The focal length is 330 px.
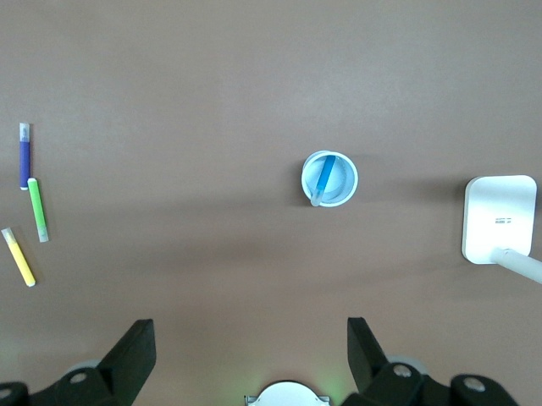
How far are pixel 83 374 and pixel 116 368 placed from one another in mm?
11

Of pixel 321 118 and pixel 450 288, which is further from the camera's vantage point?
pixel 450 288

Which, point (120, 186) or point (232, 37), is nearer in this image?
point (232, 37)

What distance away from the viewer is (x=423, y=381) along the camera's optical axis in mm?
101

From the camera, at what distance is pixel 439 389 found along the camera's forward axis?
0.334ft

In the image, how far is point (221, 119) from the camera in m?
0.616

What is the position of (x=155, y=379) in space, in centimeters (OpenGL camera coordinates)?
(-26.5, -39.5, -73.2)

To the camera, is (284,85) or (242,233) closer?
(284,85)

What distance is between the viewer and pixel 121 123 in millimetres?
628

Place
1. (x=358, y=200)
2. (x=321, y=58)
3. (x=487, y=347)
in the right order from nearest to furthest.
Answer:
(x=321, y=58) < (x=358, y=200) < (x=487, y=347)

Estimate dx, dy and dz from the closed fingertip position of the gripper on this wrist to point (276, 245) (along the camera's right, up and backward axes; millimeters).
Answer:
(18, -23, -492)

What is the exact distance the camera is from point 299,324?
27.00 inches

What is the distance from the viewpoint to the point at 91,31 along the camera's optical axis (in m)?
0.600

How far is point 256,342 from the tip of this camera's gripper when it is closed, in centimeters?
58.7

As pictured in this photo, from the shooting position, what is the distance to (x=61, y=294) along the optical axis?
705mm

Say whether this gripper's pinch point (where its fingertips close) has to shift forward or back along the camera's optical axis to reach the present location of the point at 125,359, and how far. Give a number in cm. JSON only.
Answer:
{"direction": "back", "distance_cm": 4.5}

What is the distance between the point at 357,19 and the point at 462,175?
342 millimetres

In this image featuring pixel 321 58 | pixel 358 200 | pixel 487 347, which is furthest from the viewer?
pixel 487 347

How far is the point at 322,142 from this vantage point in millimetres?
613

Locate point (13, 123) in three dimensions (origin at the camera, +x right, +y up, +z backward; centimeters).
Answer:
(-51.0, 16.0, -63.9)

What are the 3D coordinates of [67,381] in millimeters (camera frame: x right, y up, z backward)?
(-64, -56, -101)

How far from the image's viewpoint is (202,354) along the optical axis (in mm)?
713

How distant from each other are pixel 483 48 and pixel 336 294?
0.525 meters

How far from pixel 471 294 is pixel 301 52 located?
0.577m

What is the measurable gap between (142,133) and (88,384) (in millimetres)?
596

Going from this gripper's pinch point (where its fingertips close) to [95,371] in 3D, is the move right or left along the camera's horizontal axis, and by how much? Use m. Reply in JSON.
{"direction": "left", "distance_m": 0.048}

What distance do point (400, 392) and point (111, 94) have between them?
2.234 feet
